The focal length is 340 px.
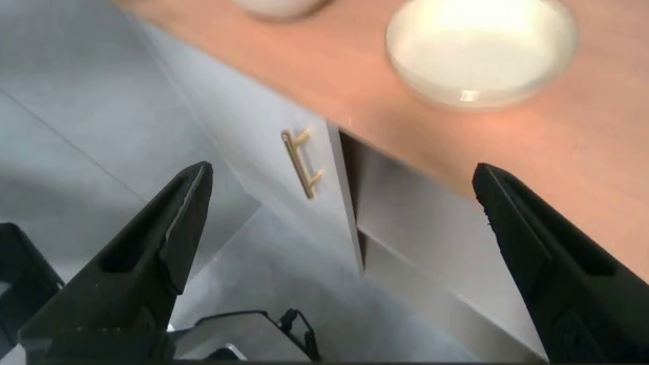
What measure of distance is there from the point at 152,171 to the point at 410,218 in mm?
572

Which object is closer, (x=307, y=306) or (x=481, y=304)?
(x=481, y=304)

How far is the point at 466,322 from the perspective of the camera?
0.79 metres

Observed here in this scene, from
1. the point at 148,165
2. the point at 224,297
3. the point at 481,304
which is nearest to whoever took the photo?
the point at 481,304

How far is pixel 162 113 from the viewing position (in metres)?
0.72

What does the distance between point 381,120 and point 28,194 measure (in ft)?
2.19

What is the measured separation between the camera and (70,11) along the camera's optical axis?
52.1 cm

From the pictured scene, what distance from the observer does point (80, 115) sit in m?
0.61

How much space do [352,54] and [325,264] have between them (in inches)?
30.09

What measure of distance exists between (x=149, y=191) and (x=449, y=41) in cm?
72.6

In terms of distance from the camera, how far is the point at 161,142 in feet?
2.46

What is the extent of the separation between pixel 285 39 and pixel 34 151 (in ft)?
1.69

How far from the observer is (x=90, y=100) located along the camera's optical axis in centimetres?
60.8

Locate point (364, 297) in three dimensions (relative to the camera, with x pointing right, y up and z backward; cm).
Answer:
(11.1, -31.7, -95.1)

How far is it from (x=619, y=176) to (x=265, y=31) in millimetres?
362

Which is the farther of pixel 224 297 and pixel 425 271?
pixel 224 297

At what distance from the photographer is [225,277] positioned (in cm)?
107.5

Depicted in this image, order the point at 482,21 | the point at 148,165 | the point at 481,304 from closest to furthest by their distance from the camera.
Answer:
the point at 482,21
the point at 481,304
the point at 148,165

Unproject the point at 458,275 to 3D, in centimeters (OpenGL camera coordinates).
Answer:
(22.1, -15.3, -57.0)

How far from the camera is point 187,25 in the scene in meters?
0.44

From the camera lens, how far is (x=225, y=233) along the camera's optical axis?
1076 mm

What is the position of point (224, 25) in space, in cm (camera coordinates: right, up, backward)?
(-12.5, 19.6, -42.2)
